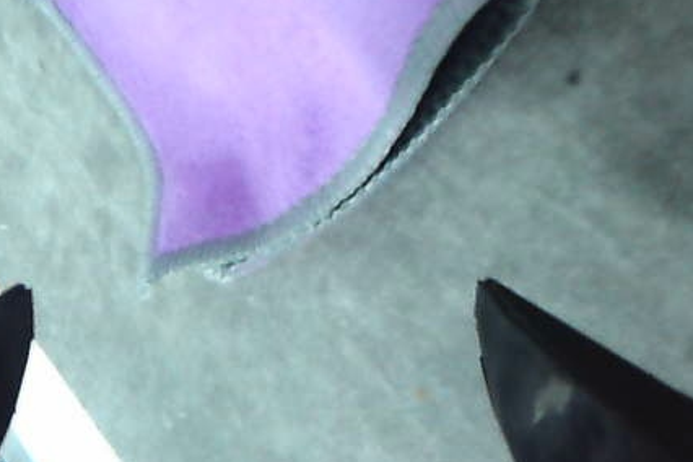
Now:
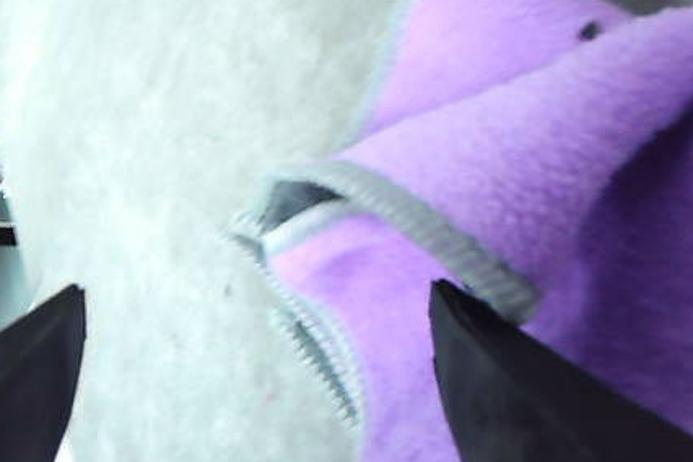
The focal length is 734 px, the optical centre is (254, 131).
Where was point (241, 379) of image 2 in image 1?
out of view
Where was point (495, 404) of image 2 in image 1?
on the gripper
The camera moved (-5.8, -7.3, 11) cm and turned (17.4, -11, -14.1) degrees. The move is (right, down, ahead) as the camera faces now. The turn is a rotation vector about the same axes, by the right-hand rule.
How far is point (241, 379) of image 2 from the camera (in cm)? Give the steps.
Same point in image 1: out of view, so can't triangulate
Estimated depth: about 24.0 cm
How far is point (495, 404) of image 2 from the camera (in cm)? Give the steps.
Same point in image 1: it moves with the camera, so can't triangulate
Estimated depth: about 9.7 cm
